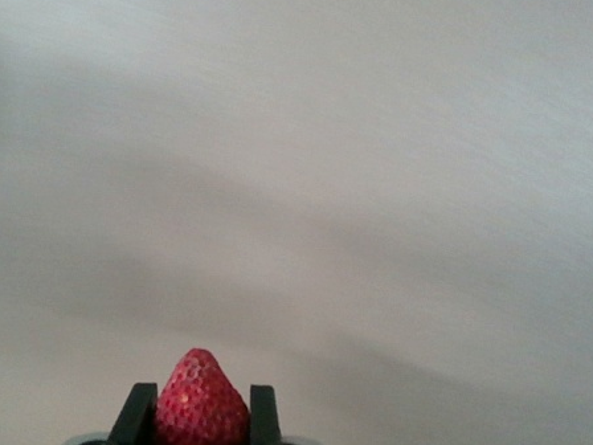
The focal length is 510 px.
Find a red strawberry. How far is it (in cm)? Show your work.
Location: (200, 428)
Opposite edges: (154, 418), (250, 422)
Apparent size = sqrt((250 - 154)^2 + (422 - 418)^2) = 96 px
Physical size ≈ 2.6 cm
Depth = focal length * physical size / apparent size = 510 * 2.6 / 96 = 13.8 cm
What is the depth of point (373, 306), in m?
0.224
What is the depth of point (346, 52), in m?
0.204
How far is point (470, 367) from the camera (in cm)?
22.2
